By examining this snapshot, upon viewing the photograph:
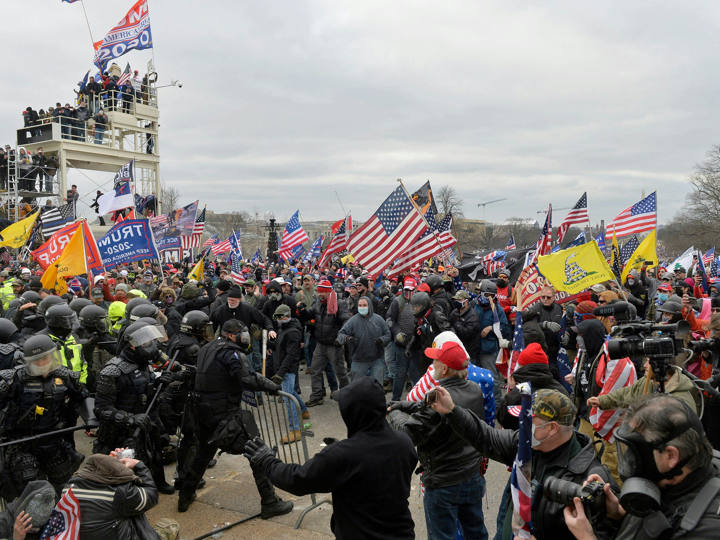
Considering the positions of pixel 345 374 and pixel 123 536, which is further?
pixel 345 374

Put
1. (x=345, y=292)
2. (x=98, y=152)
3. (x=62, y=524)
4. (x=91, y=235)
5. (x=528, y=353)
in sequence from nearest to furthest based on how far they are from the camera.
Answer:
(x=62, y=524)
(x=528, y=353)
(x=91, y=235)
(x=345, y=292)
(x=98, y=152)

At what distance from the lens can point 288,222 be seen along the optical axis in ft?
66.2

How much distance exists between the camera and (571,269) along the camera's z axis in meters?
7.35

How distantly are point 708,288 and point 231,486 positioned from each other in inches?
438

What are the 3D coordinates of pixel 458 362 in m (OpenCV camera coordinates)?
(0.71, 0.67, 3.80)

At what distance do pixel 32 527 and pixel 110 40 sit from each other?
26977 mm

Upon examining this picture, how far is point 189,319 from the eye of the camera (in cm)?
612

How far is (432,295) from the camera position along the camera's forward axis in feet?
29.5

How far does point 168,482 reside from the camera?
6032 mm

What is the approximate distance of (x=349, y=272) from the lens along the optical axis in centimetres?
1969

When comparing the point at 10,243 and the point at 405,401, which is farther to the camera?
the point at 10,243

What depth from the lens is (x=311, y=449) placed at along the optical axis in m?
6.60

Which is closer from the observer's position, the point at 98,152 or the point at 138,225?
the point at 138,225

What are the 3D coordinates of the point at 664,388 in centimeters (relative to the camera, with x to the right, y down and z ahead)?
(164, 64, 281)

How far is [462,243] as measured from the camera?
159ft

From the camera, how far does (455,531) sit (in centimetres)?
365

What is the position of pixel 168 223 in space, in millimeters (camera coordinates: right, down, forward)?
(-6926, -1692, 19022)

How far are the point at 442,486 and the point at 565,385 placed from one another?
477 cm

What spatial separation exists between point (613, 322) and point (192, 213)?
49.4 ft

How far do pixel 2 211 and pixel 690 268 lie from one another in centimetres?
2948

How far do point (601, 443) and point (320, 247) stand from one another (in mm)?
21475

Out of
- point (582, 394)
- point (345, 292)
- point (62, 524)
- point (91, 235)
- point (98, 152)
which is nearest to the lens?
point (62, 524)
